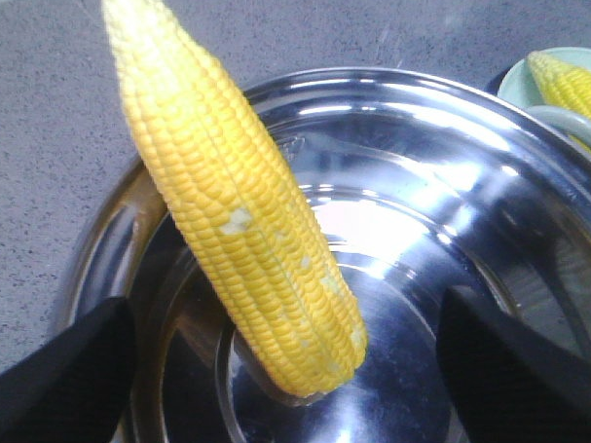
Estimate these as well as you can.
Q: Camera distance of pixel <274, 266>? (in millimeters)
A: About 184 millimeters
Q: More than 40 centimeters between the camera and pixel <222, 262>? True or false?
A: False
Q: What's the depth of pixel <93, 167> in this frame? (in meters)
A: About 0.328 meters
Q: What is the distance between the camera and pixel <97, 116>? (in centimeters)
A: About 34.5 centimeters
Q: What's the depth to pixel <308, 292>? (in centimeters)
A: About 19.4 centimeters
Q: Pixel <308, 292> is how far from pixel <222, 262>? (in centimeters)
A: About 3.8 centimeters
